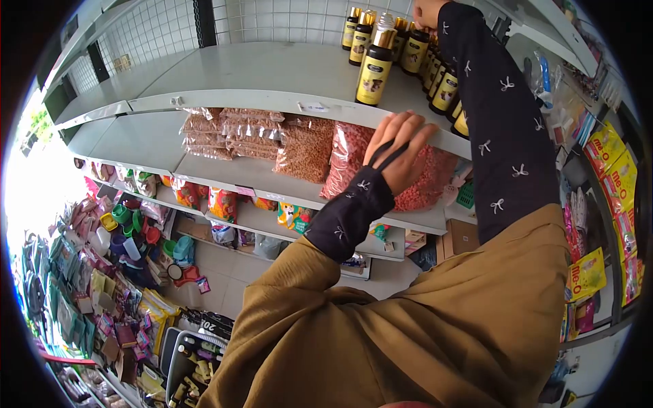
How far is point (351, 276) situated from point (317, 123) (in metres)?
1.032

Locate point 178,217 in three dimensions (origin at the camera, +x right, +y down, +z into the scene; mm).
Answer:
(-1076, 53, 1219)

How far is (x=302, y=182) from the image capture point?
0.561 metres

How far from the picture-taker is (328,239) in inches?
11.72

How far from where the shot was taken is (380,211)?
0.965ft

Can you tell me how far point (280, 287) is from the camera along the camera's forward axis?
0.272 meters

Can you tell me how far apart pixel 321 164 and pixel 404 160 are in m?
0.303

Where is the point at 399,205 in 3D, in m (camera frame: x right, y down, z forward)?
(0.183, -0.012, 0.531)

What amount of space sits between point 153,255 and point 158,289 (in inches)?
9.39

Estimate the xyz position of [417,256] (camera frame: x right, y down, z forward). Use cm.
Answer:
(63.4, 33.5, 139.6)

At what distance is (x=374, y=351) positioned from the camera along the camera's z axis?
0.630 ft

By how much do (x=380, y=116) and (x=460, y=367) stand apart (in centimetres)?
32.0

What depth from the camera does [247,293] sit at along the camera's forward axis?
28.3cm

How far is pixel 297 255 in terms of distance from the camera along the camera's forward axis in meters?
0.294

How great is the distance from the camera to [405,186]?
30.1 centimetres

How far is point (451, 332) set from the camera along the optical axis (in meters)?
0.171

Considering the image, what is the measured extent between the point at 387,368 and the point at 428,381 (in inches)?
2.18
